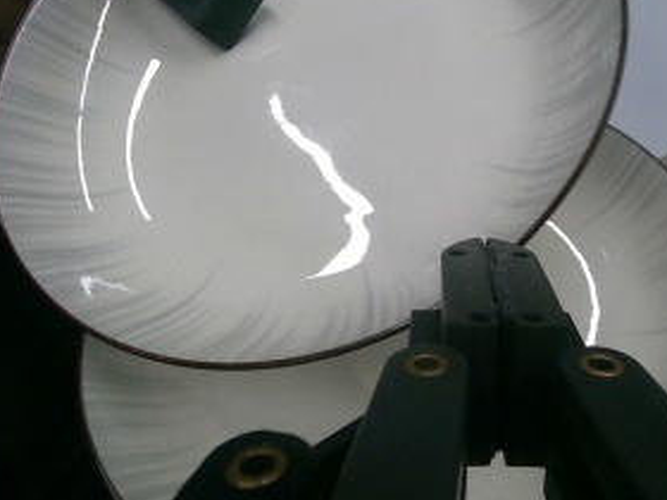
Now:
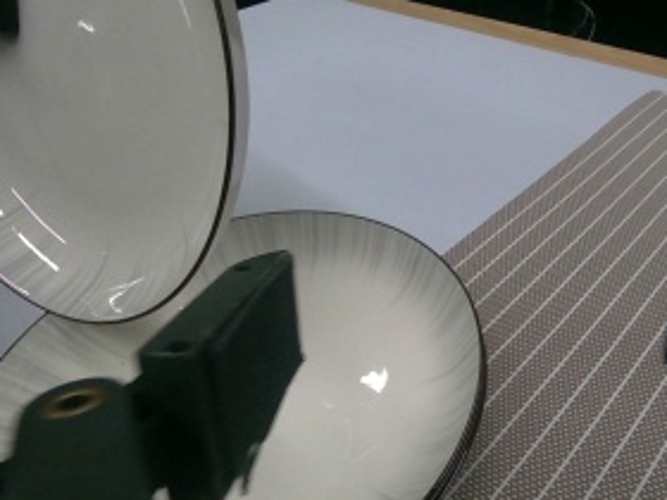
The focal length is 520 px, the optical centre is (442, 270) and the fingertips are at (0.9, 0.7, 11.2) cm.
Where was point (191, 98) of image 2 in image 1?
out of view
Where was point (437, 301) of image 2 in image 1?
[662, 230]
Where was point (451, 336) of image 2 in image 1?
out of view
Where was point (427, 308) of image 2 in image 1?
[647, 233]
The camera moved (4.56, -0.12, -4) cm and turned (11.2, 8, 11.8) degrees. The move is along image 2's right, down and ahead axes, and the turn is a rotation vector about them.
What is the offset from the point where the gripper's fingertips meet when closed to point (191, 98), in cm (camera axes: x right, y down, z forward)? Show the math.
Match in image 1: out of view, so can't triangulate
Depth ≈ 17.4 cm
Right of the camera = (x - centre x) · depth / focal length = (191 - 442) · 17.4 / 520 = -8.4 cm
Down from the camera = (y - centre y) · depth / focal length = (98 - 270) · 17.4 / 520 = -5.8 cm
Offset = (right, down, depth) - fingertips = (-8.4, -5.8, 17.4) - (0.9, 0.7, 11.2) = (-9.3, -6.5, 6.2) cm
Between the fingers? no
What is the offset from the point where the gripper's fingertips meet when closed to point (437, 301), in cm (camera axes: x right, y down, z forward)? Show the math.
Match in image 1: (662, 230)
Lens distortion: small
Corrected for the turn = (662, 230) rotated by (-11.2, -8, -11.8) degrees = (579, 296)
Shift in x = 579 - 437 = 142 px
Pixels from centre = 579 - 442 = 137 px
Depth = (focal length · move right - pixels from centre · move ahead) / shift = (520 · 4.56 - 137 · (-4)) / 142 = (2371.2 - (-548)) / 142 = 2919.2 / 142 = 20.6 cm
Right of the camera = (x - centre x) · depth / focal length = (437 - 442) · 20.6 / 520 = -0.2 cm
Down from the camera = (y - centre y) · depth / focal length = (301 - 270) · 20.6 / 520 = 1.2 cm
Offset = (right, down, depth) - fingertips = (-0.2, 1.2, 20.6) - (0.9, 0.7, 11.2) = (-1.1, 0.5, 9.4) cm
Between the fingers? no
